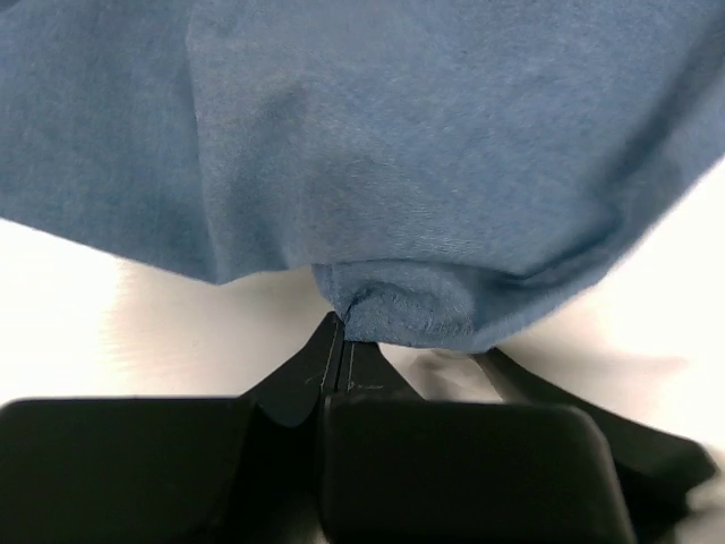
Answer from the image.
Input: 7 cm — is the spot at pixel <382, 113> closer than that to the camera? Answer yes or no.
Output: No
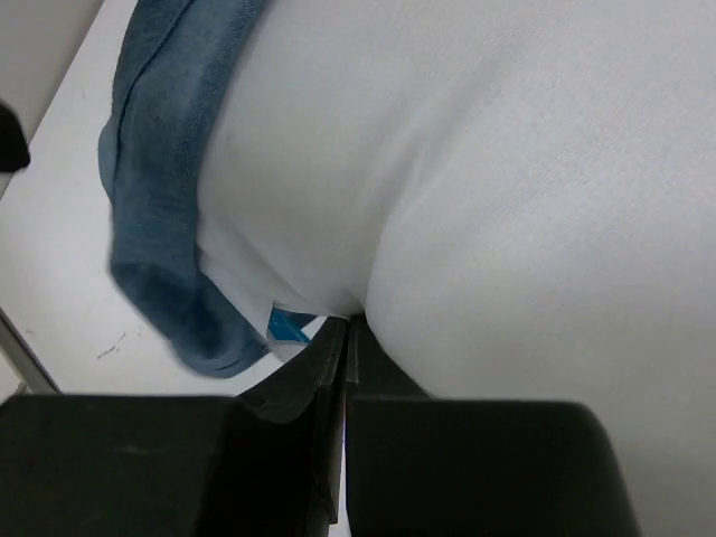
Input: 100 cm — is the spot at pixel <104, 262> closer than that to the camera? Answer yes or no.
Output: Yes
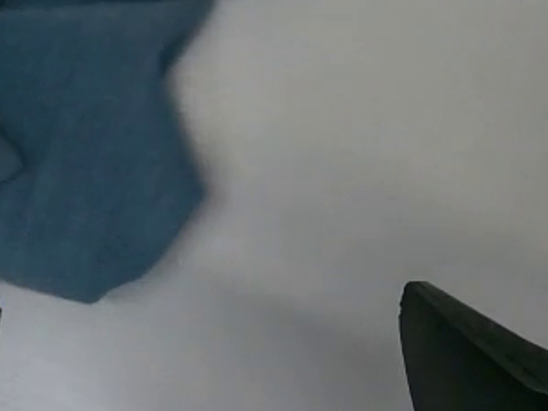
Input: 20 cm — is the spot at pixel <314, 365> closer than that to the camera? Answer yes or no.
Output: No
